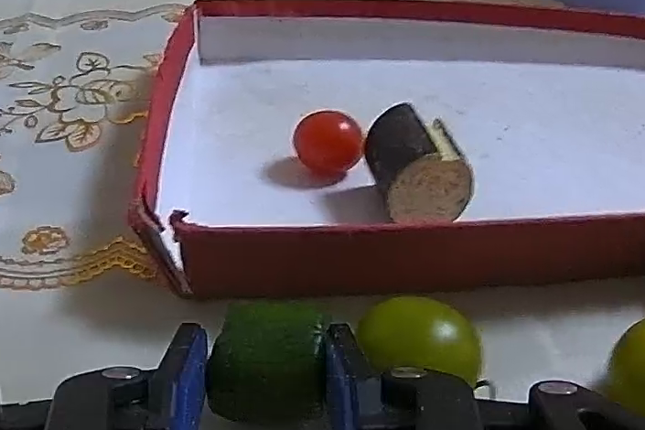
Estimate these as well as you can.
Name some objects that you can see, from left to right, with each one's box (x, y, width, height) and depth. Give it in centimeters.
- red cherry tomato: [293, 110, 70, 67], 26.4 cm
- green ball: [356, 296, 126, 89], 16.6 cm
- dark cylindrical food piece: [364, 102, 109, 121], 23.0 cm

